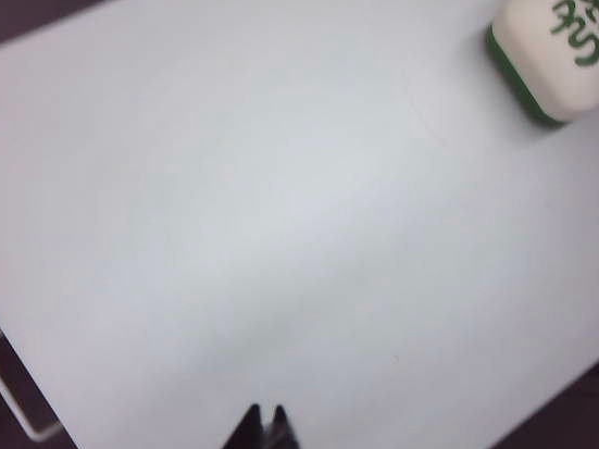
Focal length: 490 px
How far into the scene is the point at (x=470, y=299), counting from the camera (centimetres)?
Roughly 37.0 centimetres from the viewpoint.
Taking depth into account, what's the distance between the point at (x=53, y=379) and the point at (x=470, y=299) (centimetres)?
Approximately 30.5 centimetres.
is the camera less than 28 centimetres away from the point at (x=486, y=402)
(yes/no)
No
